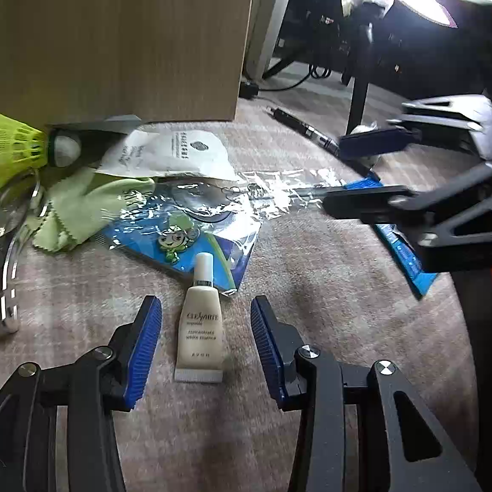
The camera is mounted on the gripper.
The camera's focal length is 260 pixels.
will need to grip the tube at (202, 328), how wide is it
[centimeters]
The tube at (202, 328): about 2.2 centimeters.
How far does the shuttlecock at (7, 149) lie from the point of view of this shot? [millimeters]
The camera is 130 millimeters from the shuttlecock at (7, 149).
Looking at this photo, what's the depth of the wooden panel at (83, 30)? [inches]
It's about 5.8 inches away.
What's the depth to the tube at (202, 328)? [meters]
The camera is 0.129 meters from the tube at (202, 328).
